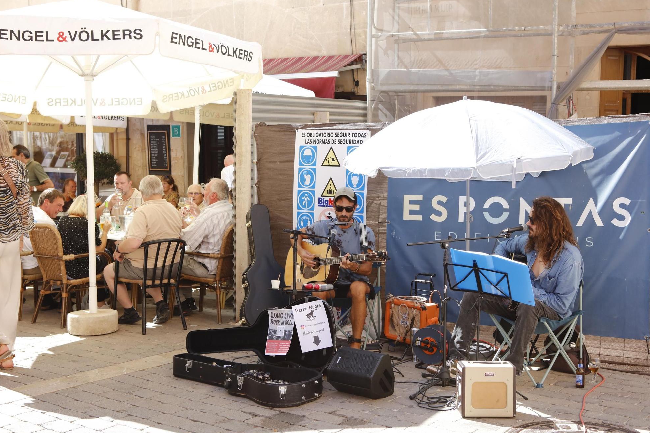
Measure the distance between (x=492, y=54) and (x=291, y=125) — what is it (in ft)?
10.6

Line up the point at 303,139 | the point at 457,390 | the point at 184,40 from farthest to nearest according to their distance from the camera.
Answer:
the point at 303,139
the point at 184,40
the point at 457,390

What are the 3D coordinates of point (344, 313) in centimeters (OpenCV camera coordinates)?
(19, 96, 680)

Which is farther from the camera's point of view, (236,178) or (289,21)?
(289,21)

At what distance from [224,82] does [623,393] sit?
196 inches

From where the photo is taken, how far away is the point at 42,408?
460 cm

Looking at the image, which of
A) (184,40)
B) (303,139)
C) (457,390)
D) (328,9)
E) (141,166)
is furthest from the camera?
(141,166)

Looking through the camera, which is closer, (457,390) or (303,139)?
(457,390)

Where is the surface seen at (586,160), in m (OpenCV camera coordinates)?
(2.08, -0.45, 5.46)

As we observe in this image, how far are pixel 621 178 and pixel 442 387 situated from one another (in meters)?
2.34

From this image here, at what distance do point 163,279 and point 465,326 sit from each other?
10.2ft

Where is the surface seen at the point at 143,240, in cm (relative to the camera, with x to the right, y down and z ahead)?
(-182, 24, 686)

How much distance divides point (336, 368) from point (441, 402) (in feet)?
2.56

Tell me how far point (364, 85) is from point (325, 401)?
7611 mm

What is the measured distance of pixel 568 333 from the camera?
5.31 m

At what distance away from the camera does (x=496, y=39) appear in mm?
8988

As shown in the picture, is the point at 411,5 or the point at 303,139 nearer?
the point at 303,139

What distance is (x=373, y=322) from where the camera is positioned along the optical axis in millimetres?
6332

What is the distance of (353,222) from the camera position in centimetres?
639

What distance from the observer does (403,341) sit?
6.23 m

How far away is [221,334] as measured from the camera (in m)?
5.68

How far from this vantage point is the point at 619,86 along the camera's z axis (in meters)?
7.72

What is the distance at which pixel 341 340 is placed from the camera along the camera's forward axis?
656 centimetres
